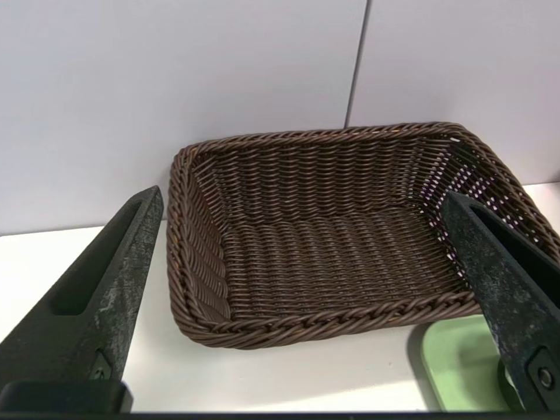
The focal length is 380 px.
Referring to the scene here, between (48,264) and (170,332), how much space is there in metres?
0.159

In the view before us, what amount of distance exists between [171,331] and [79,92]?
0.724ft

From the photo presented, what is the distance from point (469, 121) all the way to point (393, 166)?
9.0 centimetres

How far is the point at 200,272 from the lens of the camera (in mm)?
298

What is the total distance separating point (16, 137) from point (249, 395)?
0.301 meters

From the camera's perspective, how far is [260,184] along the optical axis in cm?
38.3

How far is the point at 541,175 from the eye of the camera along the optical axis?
47.5 cm

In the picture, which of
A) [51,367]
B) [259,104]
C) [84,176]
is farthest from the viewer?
[84,176]

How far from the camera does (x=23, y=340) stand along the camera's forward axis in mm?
65

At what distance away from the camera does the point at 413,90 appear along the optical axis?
0.355 metres

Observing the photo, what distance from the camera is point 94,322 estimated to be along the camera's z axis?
71mm

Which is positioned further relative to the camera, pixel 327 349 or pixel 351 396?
pixel 327 349

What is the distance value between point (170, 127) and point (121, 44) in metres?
0.080

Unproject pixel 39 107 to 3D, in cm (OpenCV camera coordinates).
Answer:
(-20.2, -8.6, 30.9)

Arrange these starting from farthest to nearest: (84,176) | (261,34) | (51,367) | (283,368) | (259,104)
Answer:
1. (84,176)
2. (259,104)
3. (283,368)
4. (261,34)
5. (51,367)

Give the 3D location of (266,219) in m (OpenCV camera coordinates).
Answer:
(-0.015, 0.010, 0.410)

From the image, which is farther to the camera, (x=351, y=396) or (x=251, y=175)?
(x=251, y=175)

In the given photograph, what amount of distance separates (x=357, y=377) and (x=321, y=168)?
0.196 m

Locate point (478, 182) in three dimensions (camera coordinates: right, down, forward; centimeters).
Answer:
(18.8, -2.6, 36.0)

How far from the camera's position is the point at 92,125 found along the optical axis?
329mm

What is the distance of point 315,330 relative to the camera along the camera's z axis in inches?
9.34

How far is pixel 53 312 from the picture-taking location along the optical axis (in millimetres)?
72

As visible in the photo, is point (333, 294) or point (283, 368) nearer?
point (283, 368)
